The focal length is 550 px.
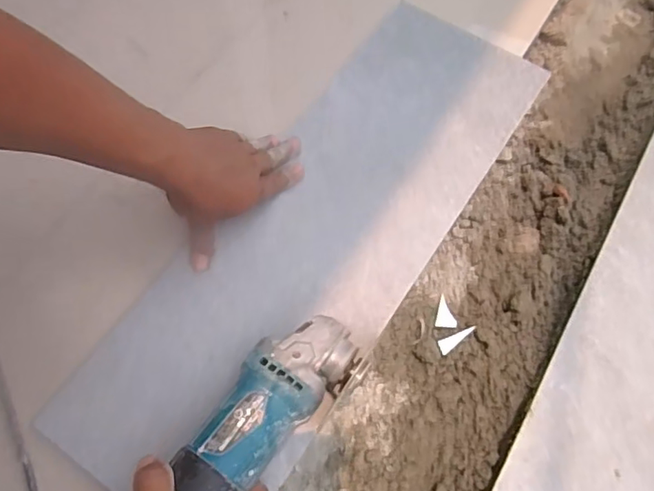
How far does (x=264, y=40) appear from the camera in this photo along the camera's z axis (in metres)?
0.648

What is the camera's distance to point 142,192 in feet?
1.816

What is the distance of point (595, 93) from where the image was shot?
805 millimetres

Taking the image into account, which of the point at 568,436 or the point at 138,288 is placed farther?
the point at 568,436

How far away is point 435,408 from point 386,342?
0.089 m

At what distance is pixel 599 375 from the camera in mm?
597

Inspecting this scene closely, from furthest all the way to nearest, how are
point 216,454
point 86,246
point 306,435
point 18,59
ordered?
1. point 86,246
2. point 306,435
3. point 216,454
4. point 18,59

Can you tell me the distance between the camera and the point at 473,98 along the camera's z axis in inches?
23.66

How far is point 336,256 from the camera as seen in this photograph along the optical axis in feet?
1.711

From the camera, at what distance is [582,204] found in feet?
2.321

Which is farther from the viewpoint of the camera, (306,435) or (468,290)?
(468,290)

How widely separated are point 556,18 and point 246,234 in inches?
24.14

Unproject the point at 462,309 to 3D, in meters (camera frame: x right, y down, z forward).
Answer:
(0.165, 0.078, 0.673)

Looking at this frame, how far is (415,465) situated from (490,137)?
1.187 feet

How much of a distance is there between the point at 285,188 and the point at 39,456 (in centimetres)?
31.1

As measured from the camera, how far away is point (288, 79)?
0.610m

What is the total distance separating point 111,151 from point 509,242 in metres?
0.523

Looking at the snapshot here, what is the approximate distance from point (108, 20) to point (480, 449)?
0.647 meters

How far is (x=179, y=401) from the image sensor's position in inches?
18.38

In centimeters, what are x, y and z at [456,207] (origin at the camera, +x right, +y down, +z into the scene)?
(12.8, -3.8, 54.7)

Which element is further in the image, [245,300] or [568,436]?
[568,436]

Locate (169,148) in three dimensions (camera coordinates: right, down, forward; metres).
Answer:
(-0.111, -0.069, 0.386)

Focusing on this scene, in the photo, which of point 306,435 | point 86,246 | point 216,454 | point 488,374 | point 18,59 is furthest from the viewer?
point 488,374
